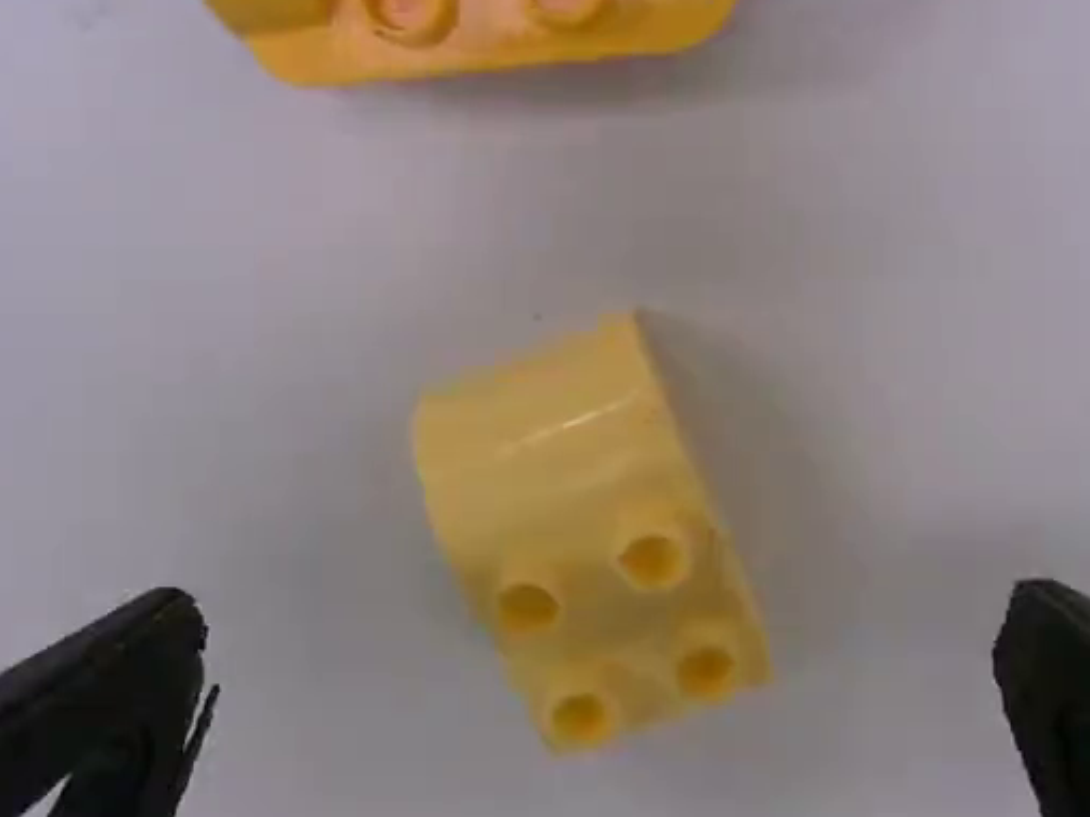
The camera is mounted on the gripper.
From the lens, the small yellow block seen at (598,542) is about 4 in away.
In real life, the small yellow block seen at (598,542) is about 2 in long.
